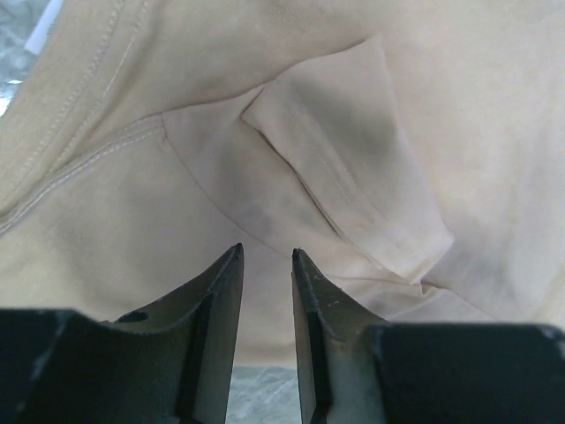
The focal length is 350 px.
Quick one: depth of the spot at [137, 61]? 13.5 centimeters or so.
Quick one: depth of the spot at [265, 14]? 14.4 centimeters or so.
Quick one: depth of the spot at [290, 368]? 26.3 centimeters or so.
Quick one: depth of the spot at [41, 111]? 13.1 centimeters or so.
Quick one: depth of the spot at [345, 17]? 15.8 centimeters or so.
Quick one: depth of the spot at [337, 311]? 8.3 centimeters or so.
